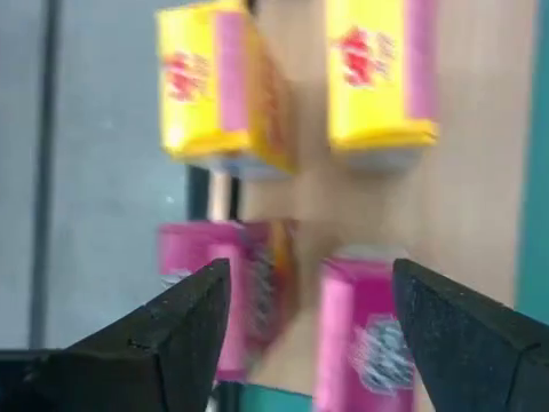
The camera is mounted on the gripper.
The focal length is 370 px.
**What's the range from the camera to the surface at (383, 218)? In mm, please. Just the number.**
266

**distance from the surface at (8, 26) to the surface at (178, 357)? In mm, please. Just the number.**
1918

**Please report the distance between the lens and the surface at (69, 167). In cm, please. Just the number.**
141.0

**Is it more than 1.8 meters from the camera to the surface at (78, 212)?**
no

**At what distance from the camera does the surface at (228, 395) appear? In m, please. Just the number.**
0.326

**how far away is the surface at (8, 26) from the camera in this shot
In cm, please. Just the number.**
148.9

